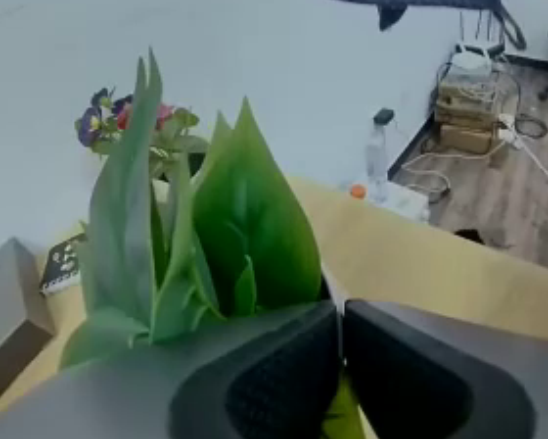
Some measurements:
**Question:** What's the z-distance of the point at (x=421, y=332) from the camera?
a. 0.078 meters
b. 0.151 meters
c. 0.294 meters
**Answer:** a. 0.078 meters

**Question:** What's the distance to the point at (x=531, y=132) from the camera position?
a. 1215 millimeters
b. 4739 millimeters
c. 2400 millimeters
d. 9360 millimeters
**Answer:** a. 1215 millimeters

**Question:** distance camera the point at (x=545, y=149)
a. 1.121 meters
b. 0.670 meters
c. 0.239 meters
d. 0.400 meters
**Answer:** a. 1.121 meters

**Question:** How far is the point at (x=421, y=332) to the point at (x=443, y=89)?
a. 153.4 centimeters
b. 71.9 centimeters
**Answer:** a. 153.4 centimeters

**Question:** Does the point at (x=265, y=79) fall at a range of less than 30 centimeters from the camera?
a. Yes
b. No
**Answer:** b. No

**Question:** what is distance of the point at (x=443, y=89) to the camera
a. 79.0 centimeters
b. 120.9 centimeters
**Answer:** b. 120.9 centimeters

